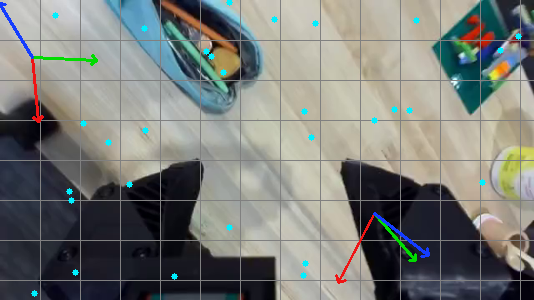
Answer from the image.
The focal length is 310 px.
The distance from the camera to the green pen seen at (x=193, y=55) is 39.7 cm.
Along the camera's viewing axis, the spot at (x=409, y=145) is 56.1 cm out.
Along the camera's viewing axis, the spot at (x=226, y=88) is 41.8 cm out.
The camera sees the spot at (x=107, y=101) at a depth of 41.3 cm.
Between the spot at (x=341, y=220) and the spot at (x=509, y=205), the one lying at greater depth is the spot at (x=509, y=205).
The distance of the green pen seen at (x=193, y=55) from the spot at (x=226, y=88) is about 5.9 cm.
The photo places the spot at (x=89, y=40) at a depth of 39.9 cm.
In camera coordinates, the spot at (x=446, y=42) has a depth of 55.9 cm.
